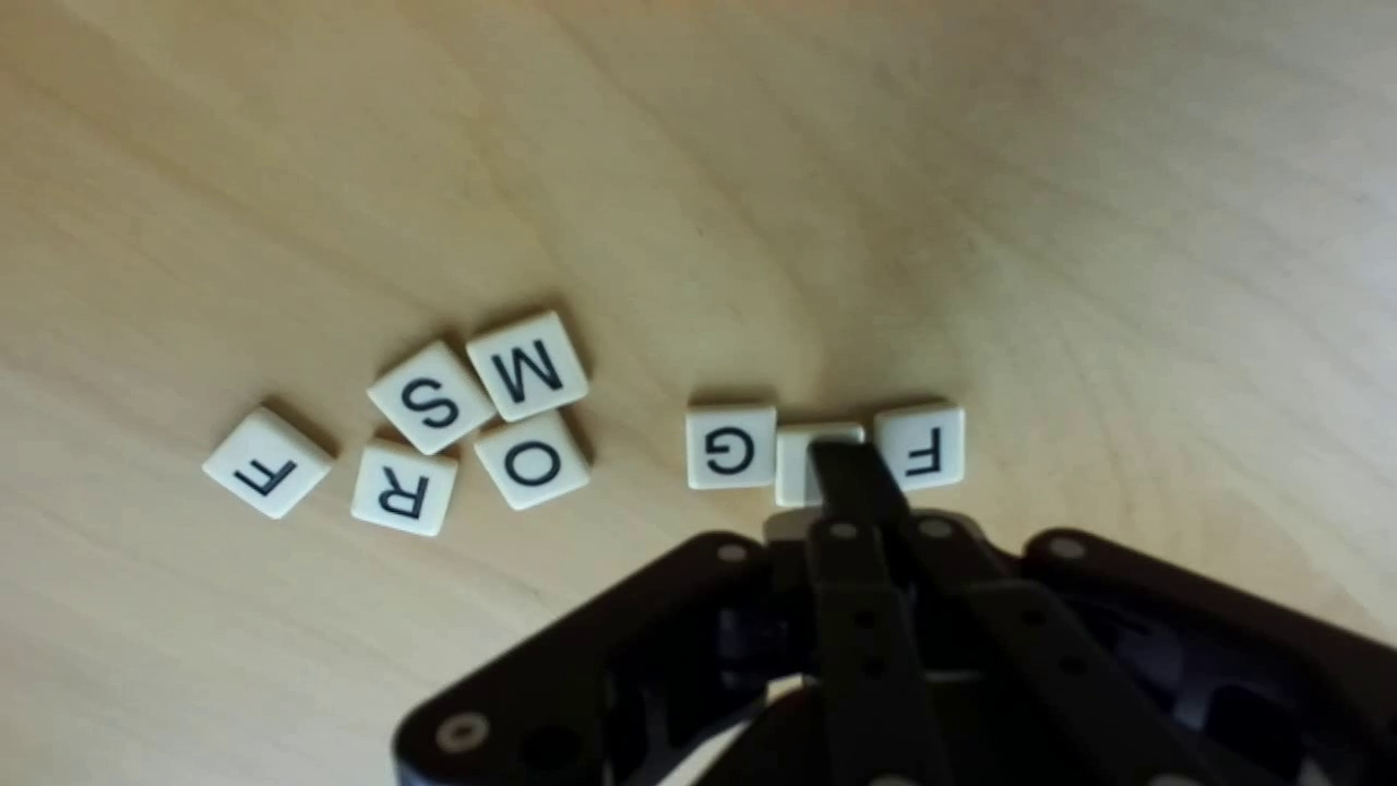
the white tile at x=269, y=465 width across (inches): 0.7
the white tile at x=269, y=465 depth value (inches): 6.3
